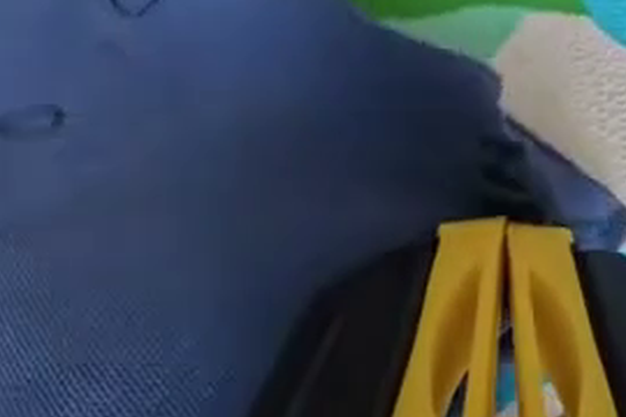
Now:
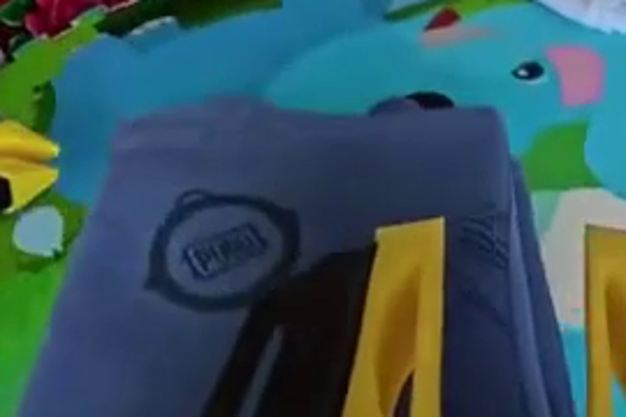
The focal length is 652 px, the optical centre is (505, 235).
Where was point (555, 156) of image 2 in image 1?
out of view
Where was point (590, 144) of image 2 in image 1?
out of view
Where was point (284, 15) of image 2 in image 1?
out of view
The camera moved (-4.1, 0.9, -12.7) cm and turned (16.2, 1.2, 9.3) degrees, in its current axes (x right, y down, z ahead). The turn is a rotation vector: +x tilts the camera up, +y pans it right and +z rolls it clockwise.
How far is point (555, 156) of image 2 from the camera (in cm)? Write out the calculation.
Match in image 1: out of view, so can't triangulate
Depth ≈ 44.1 cm
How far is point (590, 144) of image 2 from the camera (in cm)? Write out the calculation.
Match in image 1: out of view, so can't triangulate
Depth ≈ 44.8 cm
